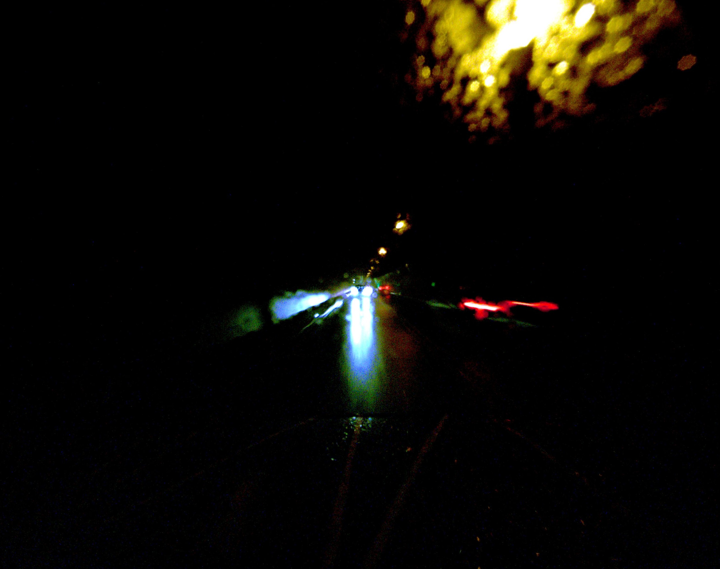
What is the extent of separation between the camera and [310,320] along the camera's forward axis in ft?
36.9

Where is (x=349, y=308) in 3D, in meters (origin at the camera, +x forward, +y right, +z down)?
(17.96, -0.88, 1.51)

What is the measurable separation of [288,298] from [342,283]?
3270 cm

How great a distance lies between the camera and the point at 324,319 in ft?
41.3

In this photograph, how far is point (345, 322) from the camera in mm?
11294

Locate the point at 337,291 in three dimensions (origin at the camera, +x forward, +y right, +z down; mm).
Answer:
(34332, -3258, 609)

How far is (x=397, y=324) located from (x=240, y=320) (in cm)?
613

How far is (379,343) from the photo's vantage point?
7303mm

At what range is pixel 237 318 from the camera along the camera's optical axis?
693 centimetres

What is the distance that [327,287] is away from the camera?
83.2 feet

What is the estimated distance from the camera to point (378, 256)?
30419mm

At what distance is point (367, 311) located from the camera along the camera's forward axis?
52.2ft

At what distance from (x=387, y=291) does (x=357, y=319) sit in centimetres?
2497

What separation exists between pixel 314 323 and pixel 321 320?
1.56m

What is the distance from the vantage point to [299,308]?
44.0 ft

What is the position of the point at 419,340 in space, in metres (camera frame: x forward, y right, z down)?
(7.36, 1.68, 1.55)
